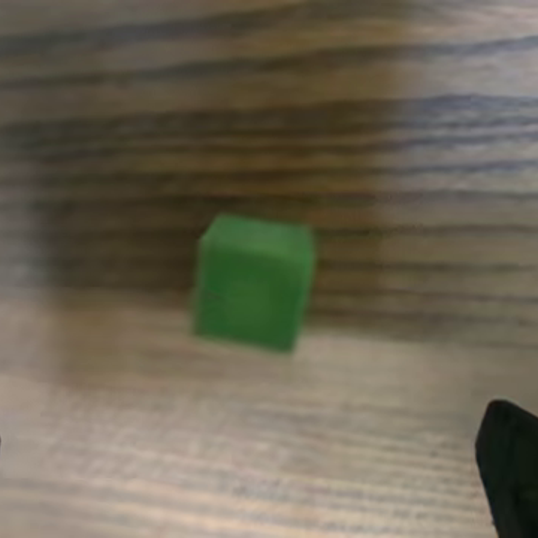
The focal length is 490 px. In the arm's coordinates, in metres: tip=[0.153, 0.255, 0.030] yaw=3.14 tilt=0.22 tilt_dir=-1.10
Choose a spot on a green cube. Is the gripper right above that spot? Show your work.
Green cube: at (256, 253)
Where the gripper would land: (250, 328)
Error right in the picture: about 0.003 m
Error up in the picture: about 0.030 m
Picture right, in the arm's axes = (cos(yaw), sin(yaw)) = (cos(3.14), sin(3.14)) = (-1.000, 0.002)
Picture up, in the arm's axes = (-sin(yaw), cos(yaw)) = (-0.002, -1.000)
Move = error right * picture right + error up * picture up = 0.003 * (-1.000, 0.002) + 0.030 * (-0.002, -1.000) = (-0.003, -0.030) m
New position = tip + move = (0.153, 0.255) + (-0.003, -0.030) = (0.150, 0.225) m
Distance to move = sqrt((-0.003)^2 + (-0.030)^2) = 0.030 m
Lined up (within 0.02 m)? 0.030 >= 0.02, so no
